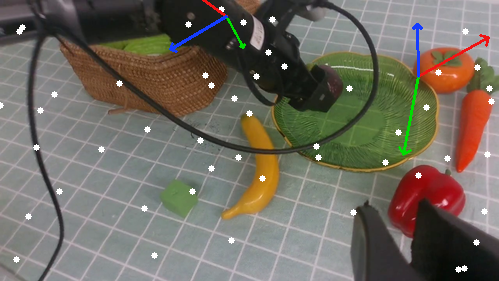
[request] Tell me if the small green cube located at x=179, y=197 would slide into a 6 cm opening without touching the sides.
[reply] Yes.
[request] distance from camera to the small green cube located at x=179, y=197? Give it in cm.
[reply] About 49.7 cm.
